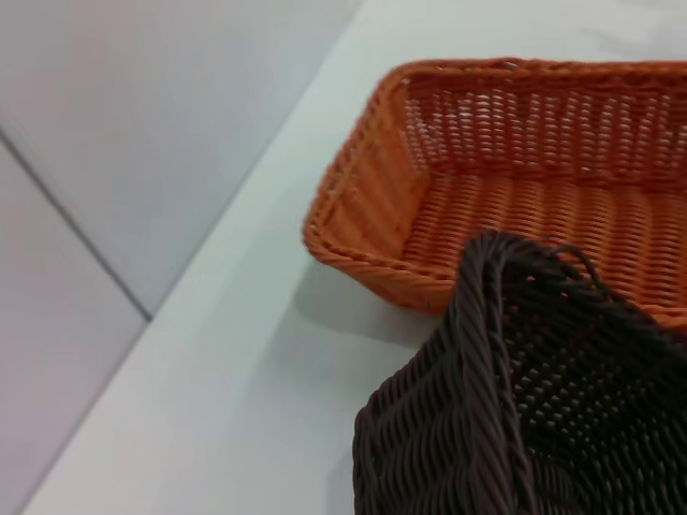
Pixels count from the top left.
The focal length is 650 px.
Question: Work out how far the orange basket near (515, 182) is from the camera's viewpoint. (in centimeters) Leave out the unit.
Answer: 57.2

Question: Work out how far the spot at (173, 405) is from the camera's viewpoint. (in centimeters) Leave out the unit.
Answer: 52.3

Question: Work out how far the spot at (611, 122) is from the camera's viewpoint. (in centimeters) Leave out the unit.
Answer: 51.4

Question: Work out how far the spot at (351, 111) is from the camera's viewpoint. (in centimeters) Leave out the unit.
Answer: 70.7

